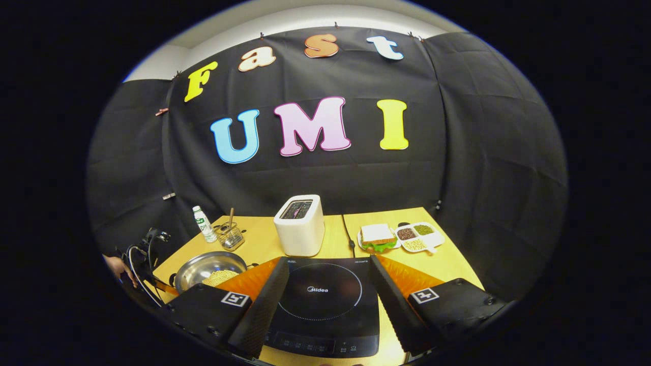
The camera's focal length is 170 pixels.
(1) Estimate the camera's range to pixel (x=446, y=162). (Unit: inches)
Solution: 31.1 in
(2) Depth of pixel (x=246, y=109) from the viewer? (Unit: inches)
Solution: 28.9 in
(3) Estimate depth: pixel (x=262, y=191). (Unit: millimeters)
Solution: 906 mm
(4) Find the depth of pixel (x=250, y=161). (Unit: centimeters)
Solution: 84.3 cm
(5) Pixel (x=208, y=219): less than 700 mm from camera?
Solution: nope
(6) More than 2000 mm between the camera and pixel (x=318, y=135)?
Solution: nope
